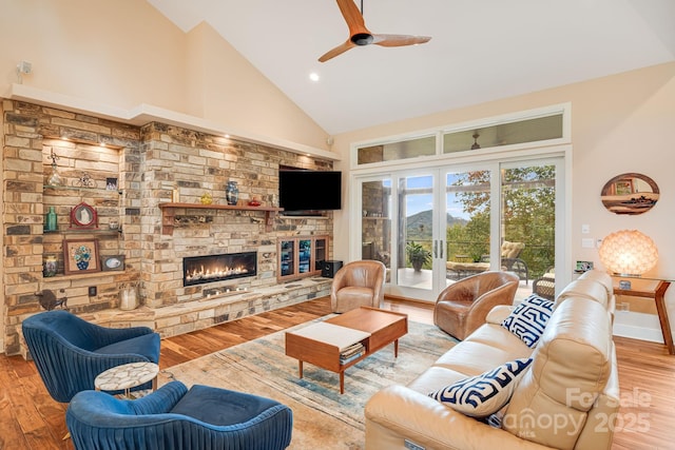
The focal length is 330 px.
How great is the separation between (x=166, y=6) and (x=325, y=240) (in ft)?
14.9

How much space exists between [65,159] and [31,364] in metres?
2.27

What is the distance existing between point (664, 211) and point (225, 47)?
20.1 feet

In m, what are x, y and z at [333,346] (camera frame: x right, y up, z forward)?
(-0.03, -0.97, 2.68)

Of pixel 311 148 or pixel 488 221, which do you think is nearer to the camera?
pixel 488 221

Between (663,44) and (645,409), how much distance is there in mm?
3717

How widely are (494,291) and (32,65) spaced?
18.5 feet

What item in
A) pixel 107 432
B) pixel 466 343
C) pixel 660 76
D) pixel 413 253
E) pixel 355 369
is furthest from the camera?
pixel 413 253

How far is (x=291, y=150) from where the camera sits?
5906mm

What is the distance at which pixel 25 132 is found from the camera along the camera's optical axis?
356cm

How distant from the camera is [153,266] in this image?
4.29m

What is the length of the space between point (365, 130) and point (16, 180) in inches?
199

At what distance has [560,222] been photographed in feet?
14.7

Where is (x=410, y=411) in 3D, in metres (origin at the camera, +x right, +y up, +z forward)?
(0.32, -0.81, 1.44)

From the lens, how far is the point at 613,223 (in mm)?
4082

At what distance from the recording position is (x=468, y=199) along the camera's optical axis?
529 centimetres

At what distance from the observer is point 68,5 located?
12.8 ft

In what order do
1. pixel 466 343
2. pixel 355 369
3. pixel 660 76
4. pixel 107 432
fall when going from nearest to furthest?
pixel 107 432
pixel 466 343
pixel 355 369
pixel 660 76

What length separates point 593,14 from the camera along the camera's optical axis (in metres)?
3.48

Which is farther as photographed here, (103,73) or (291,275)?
(291,275)

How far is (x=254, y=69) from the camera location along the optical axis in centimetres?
553

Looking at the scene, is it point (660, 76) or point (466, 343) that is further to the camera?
point (660, 76)

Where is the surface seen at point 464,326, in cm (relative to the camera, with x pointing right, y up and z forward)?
(141, -112, 371)
